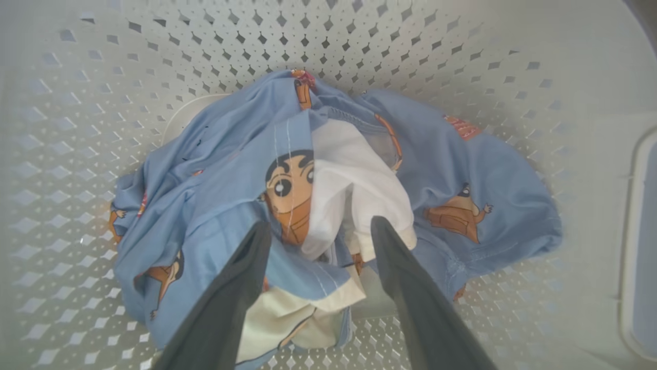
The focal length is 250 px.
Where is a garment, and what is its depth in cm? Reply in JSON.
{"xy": [356, 183], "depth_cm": 11.2}
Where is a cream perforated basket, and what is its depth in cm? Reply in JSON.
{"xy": [537, 67], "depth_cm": 12.2}
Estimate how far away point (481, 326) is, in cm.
16.5
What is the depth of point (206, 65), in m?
0.151
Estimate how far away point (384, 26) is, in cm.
12.7
